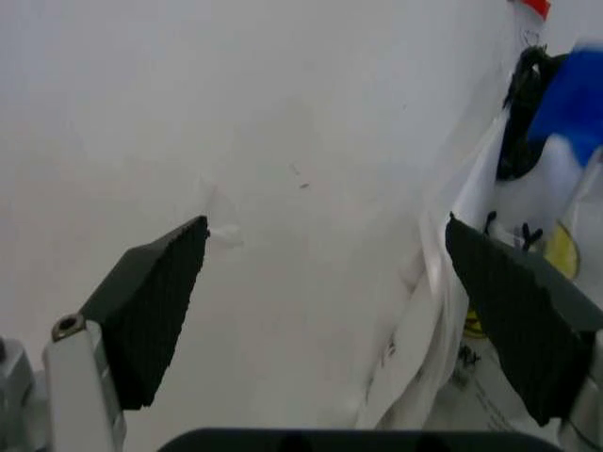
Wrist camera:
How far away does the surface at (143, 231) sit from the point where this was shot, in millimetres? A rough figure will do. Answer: 396 mm
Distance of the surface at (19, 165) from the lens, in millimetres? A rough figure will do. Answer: 364 mm
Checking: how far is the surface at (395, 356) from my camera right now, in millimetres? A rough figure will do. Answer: 432 mm
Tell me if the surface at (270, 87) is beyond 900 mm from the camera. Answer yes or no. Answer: No
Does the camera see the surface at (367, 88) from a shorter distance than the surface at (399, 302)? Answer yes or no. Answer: Yes
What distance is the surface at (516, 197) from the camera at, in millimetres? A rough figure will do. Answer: 403 mm
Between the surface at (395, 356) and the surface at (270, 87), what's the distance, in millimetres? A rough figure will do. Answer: 322 mm
